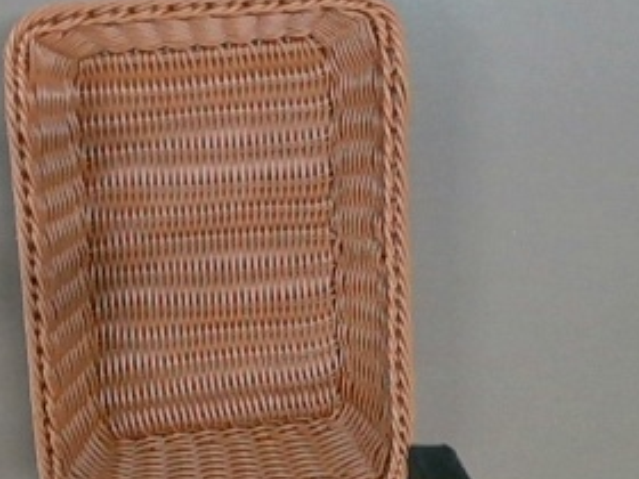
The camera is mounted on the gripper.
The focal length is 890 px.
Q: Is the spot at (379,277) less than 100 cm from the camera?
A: Yes.
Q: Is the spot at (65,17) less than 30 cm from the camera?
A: No.
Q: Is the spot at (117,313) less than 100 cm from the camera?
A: Yes.
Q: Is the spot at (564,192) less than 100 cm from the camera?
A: Yes.
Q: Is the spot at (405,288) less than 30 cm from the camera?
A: No.
